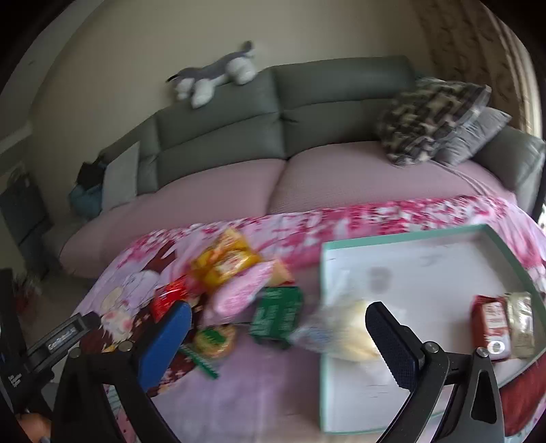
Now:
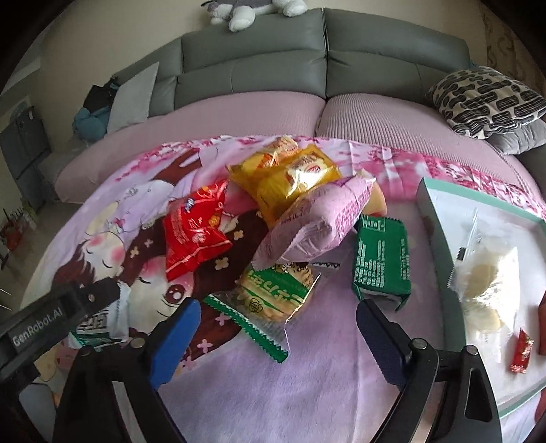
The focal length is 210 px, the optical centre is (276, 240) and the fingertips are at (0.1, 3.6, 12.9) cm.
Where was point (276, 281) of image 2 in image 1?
[212, 335]
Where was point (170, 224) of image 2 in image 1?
[155, 307]
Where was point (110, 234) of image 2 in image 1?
[120, 311]
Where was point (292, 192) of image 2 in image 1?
[220, 281]
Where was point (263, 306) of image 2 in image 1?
[205, 350]
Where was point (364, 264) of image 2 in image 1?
[258, 322]
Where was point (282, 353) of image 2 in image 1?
[217, 375]
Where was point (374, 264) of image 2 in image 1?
[265, 321]
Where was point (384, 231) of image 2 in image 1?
[281, 297]
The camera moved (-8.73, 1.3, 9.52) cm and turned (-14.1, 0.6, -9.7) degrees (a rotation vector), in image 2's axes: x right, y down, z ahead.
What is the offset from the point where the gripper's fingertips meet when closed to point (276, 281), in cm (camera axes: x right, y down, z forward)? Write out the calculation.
Match in image 1: (212, 335)
Lens distortion: too large to triangulate
Estimated depth ≈ 13.4 cm
Right of the camera = (x − centre x) × depth / focal length = (276 − 276) × 13.4 / 210 = 0.0 cm
Down from the camera = (y − centre y) × depth / focal length = (281 − 240) × 13.4 / 210 = 2.6 cm
Offset = (right, down, depth) − fingertips = (0.0, 2.6, 13.4) − (0.1, 3.6, 12.9) = (-0.1, -1.0, 0.5) cm
Is that point where the fingertips would close? maybe
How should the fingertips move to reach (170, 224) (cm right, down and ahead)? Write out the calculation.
Match in image 1: (155, 307)
Lens distortion: too large to triangulate
Estimated depth ≈ 14.2 cm
Right of the camera ≈ -7.9 cm
Down from the camera ≈ -1.2 cm
Offset = (right, down, depth) − fingertips = (-7.9, -1.2, 14.2) − (0.1, 3.6, 12.9) = (-8.0, -4.8, 1.3) cm
Is that point where the fingertips would close? no
